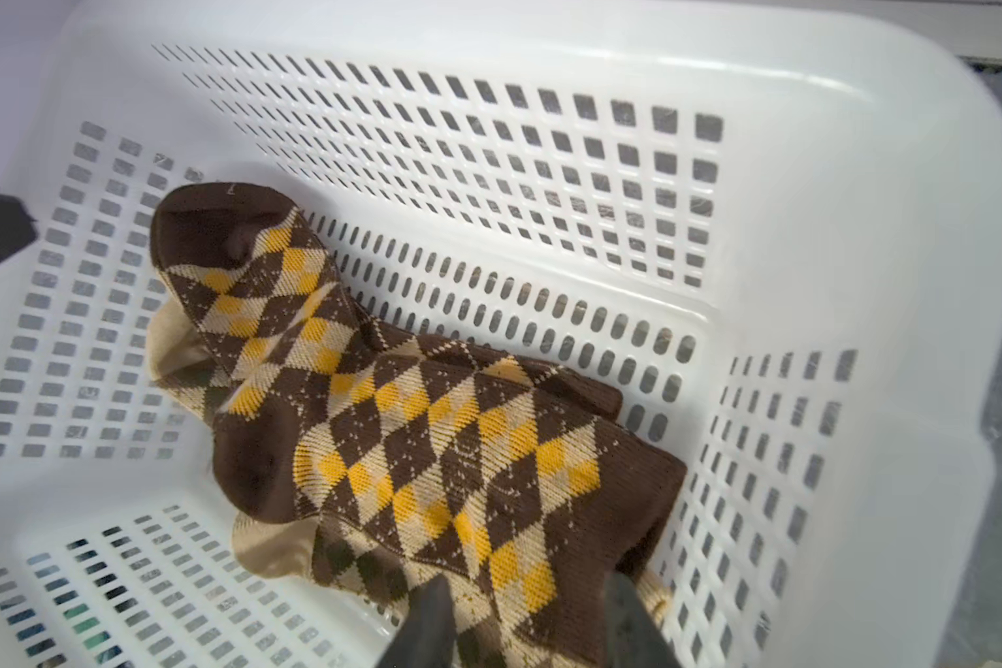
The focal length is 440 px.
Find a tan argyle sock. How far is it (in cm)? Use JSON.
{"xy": [452, 456], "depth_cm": 18.6}
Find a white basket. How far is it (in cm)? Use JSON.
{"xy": [705, 200], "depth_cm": 11.8}
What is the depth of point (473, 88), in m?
0.12
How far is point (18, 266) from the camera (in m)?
0.20
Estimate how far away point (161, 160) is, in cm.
23.0
